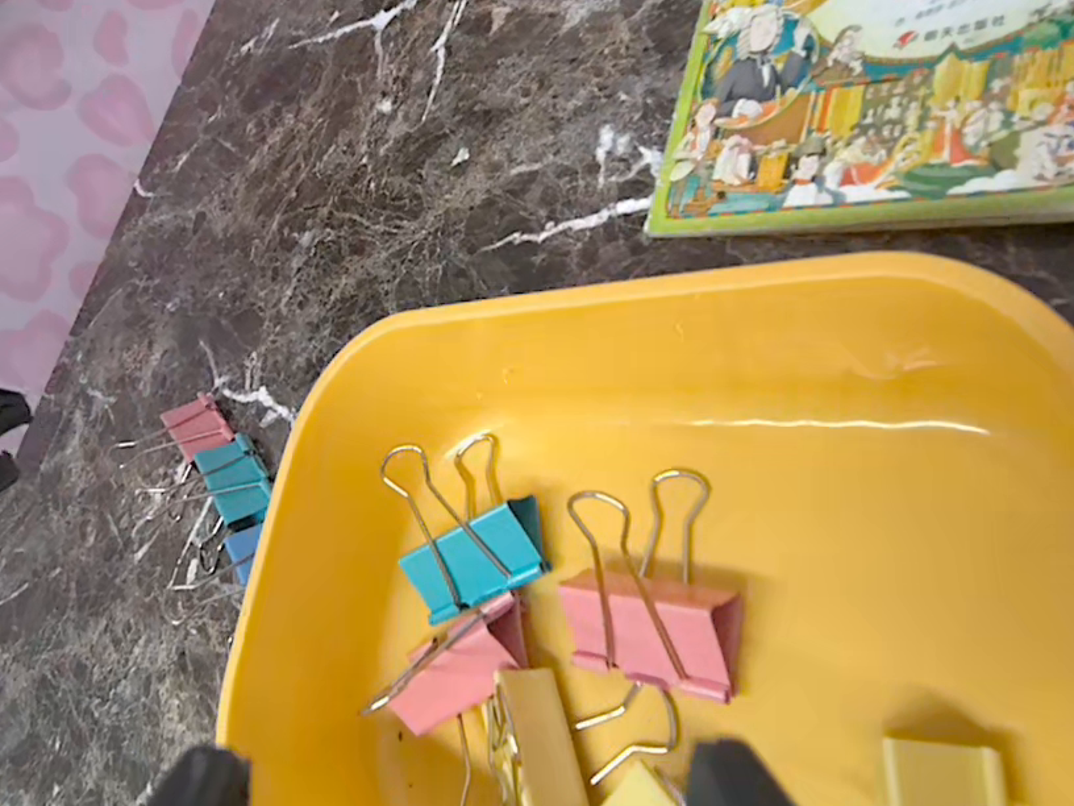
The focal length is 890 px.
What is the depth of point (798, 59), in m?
0.308
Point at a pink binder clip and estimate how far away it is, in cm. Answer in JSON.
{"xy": [658, 632], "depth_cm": 24.7}
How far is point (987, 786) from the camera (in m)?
0.192
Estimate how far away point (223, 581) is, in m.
0.422
